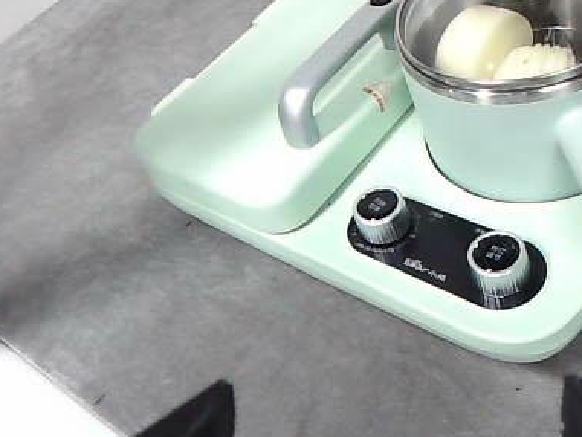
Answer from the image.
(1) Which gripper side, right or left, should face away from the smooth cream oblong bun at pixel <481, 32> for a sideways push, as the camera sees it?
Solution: left
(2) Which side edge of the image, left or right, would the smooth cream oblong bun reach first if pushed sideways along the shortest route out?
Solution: right
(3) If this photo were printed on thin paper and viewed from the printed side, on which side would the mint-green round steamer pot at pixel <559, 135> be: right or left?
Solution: right
